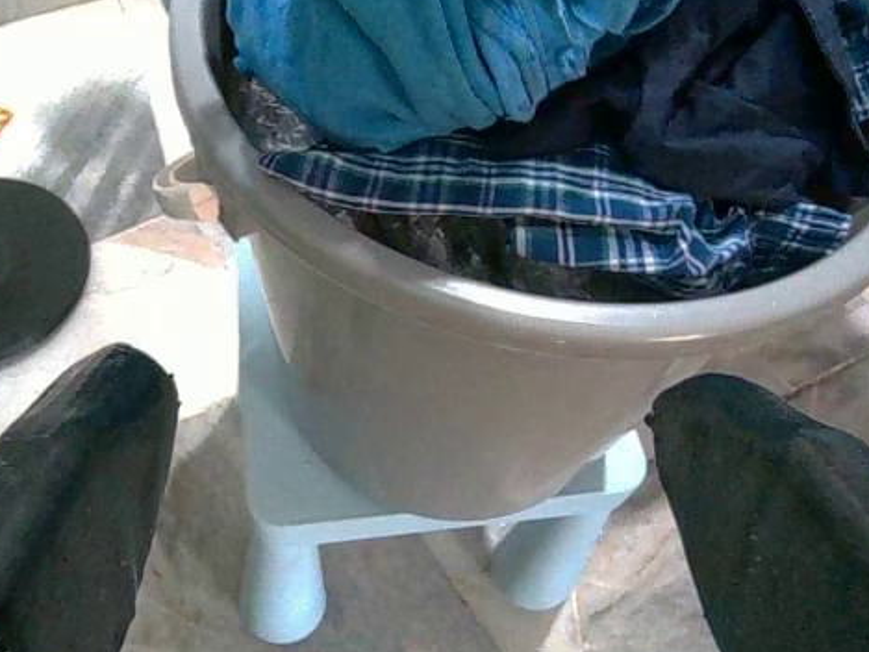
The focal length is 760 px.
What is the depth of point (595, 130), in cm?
26.0
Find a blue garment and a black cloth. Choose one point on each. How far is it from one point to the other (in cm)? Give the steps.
Blue garment: pixel (397, 49), depth ≈ 23.7 cm
Black cloth: pixel (725, 104), depth ≈ 26.5 cm
Gap across the image ≈ 11.7 cm
Depth gap = 26.5 - 23.7 = 2.8 cm
Total distance = √(gap across the image² + depth gap²) = √(11.7² + 2.8²) = 12.0 cm
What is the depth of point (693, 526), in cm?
9.5
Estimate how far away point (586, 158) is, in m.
0.259
